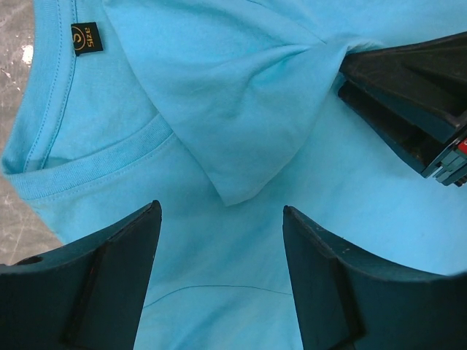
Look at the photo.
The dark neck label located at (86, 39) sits 16.9 centimeters from the camera.
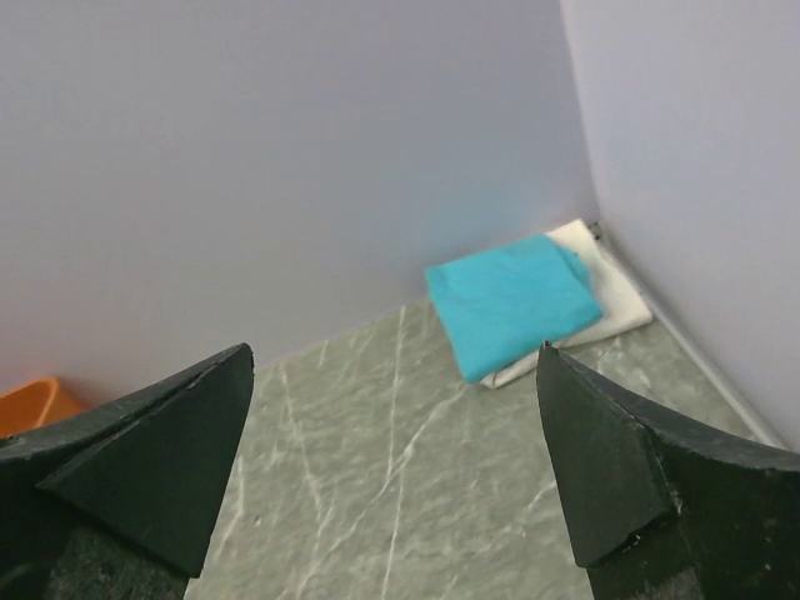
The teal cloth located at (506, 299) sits 68.6 centimeters from the camera.
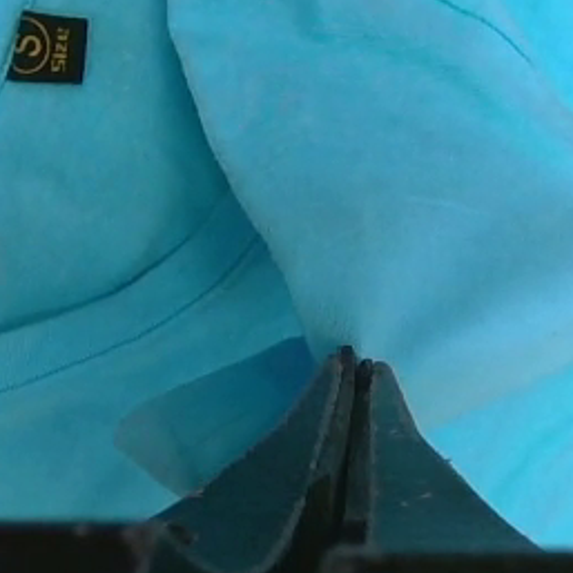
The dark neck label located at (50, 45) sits 20.5 centimeters from the camera.
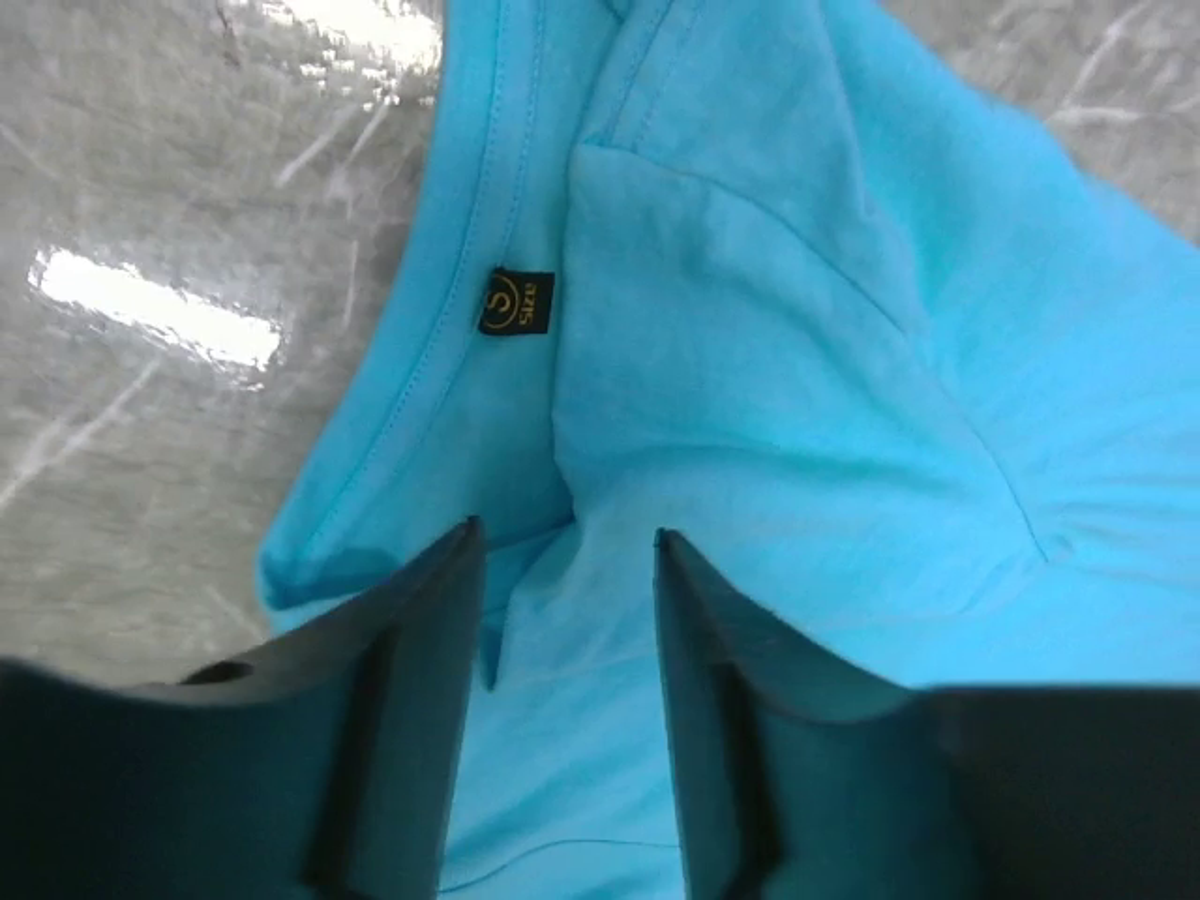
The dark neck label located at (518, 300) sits 17.8 centimeters from the camera.
